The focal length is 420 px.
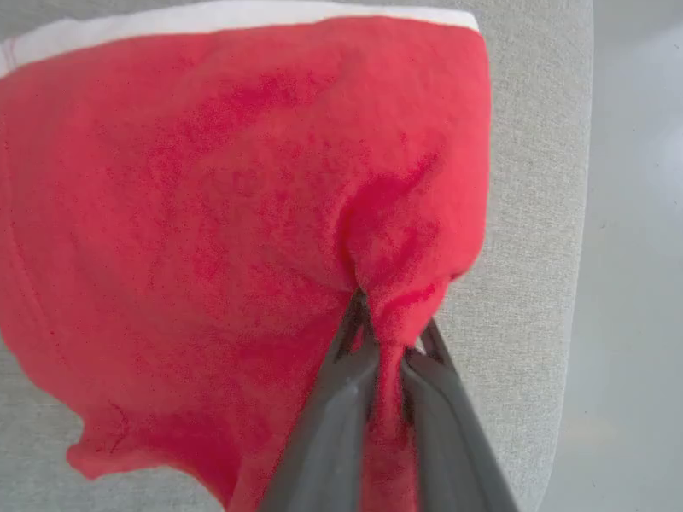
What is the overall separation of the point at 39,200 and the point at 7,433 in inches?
3.48

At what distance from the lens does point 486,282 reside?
0.236 meters

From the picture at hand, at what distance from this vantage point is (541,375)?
0.250 m

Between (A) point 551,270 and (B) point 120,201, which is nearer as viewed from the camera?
(B) point 120,201

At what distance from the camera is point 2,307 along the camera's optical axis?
144 mm

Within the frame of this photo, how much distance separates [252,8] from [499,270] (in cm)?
18.0

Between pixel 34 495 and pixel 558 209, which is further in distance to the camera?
pixel 558 209

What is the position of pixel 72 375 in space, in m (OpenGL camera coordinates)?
(-0.090, -0.040, -0.146)

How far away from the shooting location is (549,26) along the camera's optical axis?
0.839ft

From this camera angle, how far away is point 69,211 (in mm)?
134

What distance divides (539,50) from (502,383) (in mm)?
204

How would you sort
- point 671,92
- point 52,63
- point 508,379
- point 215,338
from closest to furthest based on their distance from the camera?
point 215,338 < point 52,63 < point 508,379 < point 671,92

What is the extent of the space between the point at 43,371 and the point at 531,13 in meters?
0.304

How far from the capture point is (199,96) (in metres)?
0.124

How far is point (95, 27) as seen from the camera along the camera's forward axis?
16.1cm

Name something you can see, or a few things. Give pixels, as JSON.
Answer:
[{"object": "garment", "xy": [193, 201]}]

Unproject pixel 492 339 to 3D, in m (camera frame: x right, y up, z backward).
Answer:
(0.087, -0.048, -0.237)

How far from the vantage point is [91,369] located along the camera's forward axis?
0.143 meters
